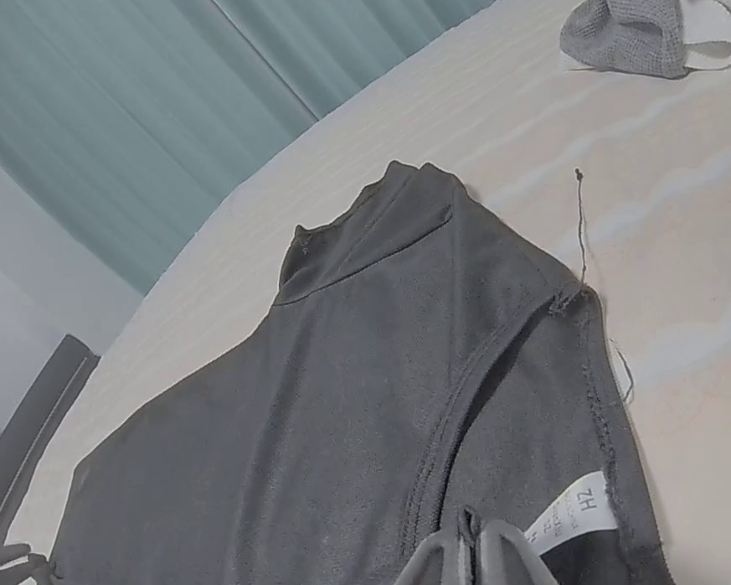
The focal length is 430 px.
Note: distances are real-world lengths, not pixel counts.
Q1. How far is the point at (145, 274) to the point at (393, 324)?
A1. 2639 mm.

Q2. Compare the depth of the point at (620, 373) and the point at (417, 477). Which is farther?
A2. The point at (417, 477).

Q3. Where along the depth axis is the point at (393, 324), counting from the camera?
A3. 234 mm.

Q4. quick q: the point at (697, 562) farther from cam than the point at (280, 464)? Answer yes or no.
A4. No.

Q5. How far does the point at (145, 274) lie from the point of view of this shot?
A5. 2514 mm.

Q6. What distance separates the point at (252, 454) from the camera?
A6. 239 mm.

